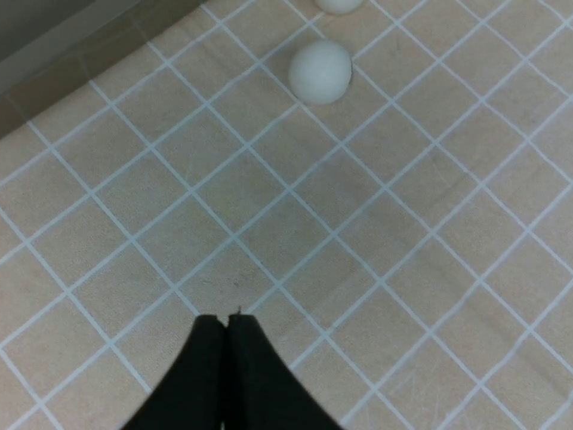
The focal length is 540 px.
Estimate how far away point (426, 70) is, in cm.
37.3
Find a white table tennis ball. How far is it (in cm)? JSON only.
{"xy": [321, 61], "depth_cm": 32.8}
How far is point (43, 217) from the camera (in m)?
0.326
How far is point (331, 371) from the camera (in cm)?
30.8
